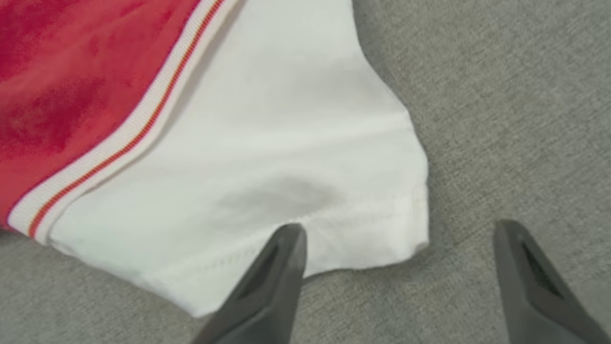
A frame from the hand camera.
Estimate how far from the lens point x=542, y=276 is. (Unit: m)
0.084 m
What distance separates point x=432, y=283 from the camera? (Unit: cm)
12.6 cm
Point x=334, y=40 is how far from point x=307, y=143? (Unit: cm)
3.3 cm
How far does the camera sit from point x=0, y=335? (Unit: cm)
18.4 cm
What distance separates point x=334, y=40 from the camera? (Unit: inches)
5.9 in
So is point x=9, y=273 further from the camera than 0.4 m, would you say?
nope
